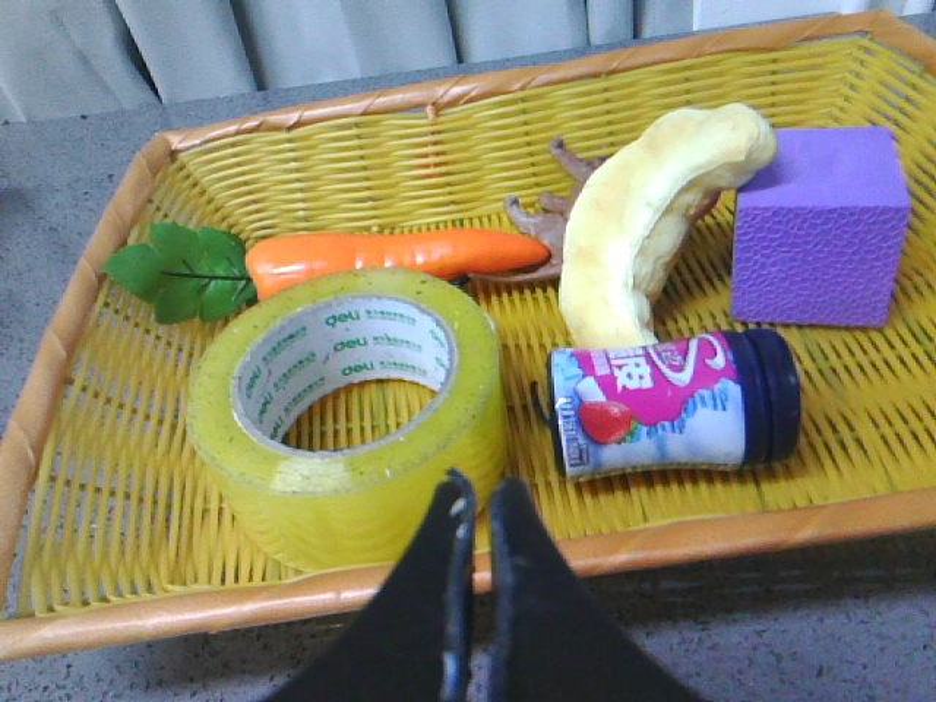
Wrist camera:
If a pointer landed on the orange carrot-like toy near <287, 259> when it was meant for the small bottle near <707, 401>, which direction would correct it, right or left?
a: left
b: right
b
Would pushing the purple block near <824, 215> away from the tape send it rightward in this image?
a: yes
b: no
a
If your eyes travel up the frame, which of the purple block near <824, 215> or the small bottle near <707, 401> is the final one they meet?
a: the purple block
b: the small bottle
a
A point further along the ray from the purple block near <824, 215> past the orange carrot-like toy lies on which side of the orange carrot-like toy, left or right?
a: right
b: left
b
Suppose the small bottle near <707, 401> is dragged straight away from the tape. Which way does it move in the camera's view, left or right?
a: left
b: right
b
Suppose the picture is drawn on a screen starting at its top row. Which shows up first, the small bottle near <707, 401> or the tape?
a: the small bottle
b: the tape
a
